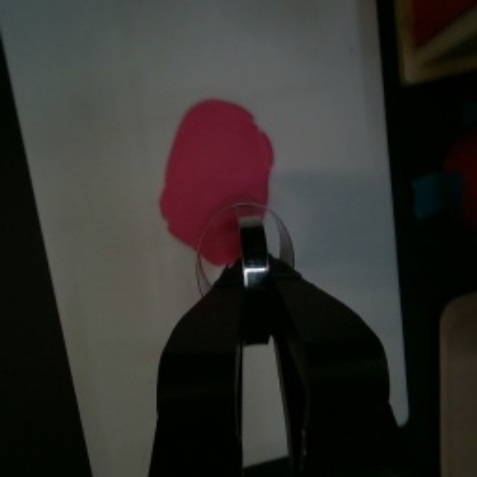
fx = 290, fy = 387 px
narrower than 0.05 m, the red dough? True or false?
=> false
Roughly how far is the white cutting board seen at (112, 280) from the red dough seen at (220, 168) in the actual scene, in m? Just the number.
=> 0.105
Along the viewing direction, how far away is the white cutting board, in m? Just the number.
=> 0.224
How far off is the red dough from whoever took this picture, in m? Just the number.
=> 0.223
